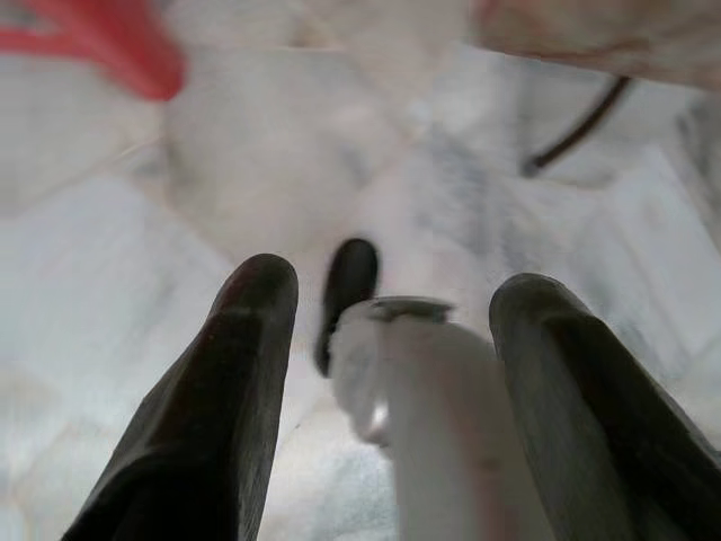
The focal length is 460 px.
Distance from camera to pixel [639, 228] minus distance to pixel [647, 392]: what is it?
roughly 0.630 m
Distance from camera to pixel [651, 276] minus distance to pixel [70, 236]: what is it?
roughly 0.098 m
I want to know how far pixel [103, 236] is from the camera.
roughly 0.607 m
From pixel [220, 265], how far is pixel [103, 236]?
roughly 0.157 m
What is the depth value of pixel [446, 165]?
roughly 0.644 m
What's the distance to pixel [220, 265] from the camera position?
roughly 0.625 m
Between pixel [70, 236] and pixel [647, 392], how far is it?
roughly 0.691 m
